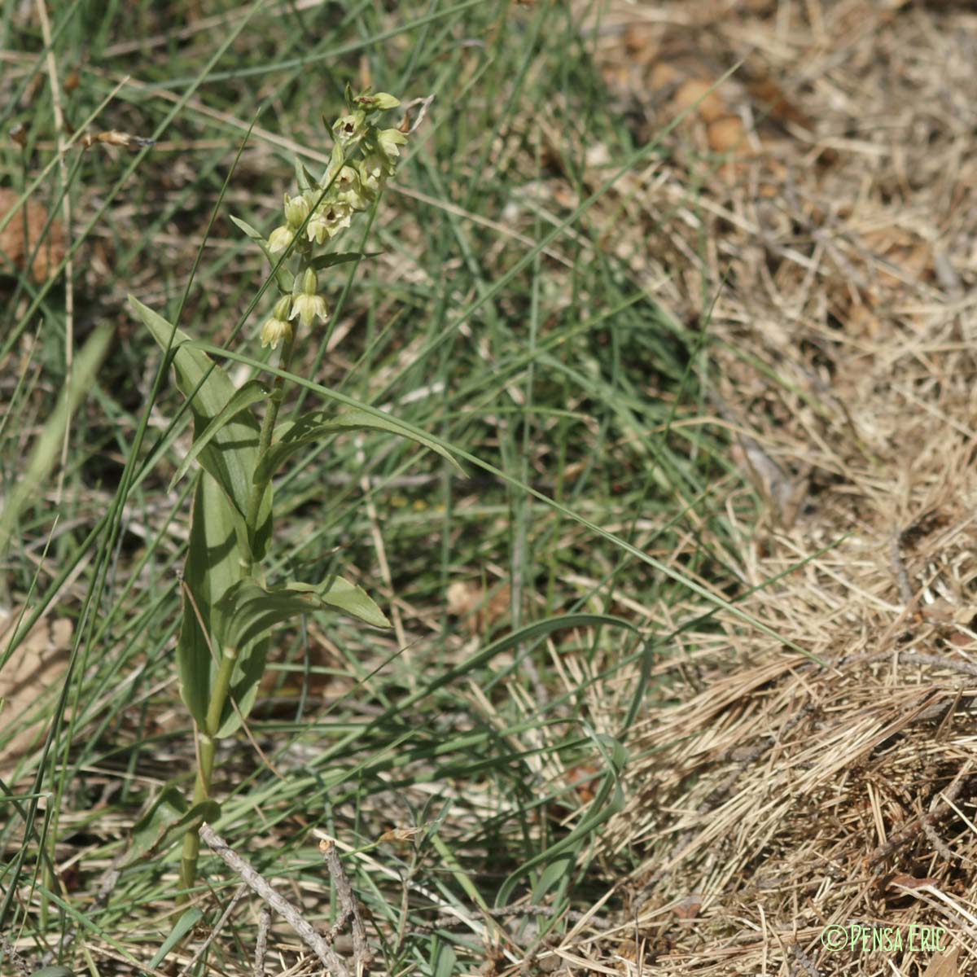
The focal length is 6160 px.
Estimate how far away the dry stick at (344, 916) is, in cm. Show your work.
Opposite edges: (323, 838), (358, 976)
Physical size ≈ 4.8 cm
Apparent size = sqrt((358 - 323)^2 + (976 - 838)^2) = 142 px
Depth = focal length * physical size / apparent size = 6160 * 4.8 / 142 = 208.2 cm
